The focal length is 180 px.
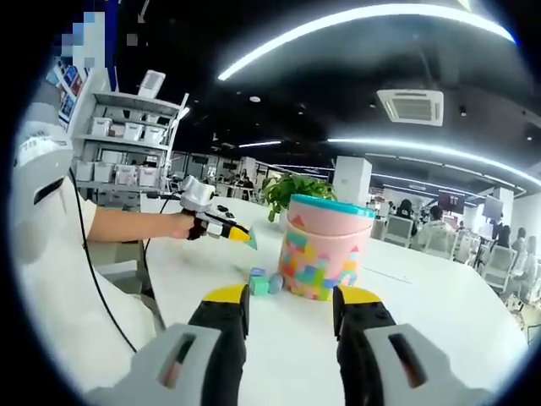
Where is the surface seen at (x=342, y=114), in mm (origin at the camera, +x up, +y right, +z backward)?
(1805, 1142, -3017)

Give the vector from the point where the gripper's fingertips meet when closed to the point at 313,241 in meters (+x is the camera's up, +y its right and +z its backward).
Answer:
(-0.009, 0.042, -0.195)

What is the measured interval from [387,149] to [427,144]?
140.4cm

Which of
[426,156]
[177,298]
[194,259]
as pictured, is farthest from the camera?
[426,156]

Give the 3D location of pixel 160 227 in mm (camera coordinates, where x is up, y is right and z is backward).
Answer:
(-46, -280, -327)

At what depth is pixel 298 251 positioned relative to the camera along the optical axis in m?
0.34

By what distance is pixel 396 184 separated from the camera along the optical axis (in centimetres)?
528.4

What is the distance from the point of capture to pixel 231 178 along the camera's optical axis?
6.14 m

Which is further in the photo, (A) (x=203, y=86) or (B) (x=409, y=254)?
(A) (x=203, y=86)

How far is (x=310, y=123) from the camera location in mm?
3819

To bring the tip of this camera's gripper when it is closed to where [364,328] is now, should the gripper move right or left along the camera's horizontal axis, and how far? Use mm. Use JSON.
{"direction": "right", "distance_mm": 25}

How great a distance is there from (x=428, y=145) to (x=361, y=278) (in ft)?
13.24

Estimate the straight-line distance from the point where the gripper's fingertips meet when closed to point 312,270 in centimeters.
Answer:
21.4

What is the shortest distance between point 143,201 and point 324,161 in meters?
5.51

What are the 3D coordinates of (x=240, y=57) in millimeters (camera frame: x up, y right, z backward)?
(2018, -594, -1703)

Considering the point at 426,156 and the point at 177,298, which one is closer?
the point at 177,298

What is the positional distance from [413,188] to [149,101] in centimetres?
720.1

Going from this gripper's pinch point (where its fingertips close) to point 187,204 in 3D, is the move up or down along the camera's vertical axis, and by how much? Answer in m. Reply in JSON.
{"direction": "up", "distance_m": 0.061}

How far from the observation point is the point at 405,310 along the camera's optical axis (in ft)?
0.92

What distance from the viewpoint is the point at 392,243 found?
7.813 ft

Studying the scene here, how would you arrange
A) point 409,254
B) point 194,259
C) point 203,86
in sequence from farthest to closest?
point 203,86, point 409,254, point 194,259

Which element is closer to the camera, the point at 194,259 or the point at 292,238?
the point at 292,238

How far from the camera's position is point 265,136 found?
524.8 centimetres

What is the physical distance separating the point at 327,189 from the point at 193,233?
2.011ft

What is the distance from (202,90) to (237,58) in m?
1.59

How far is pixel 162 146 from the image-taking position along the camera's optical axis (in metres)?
1.70

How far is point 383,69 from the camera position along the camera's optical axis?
4.789 feet
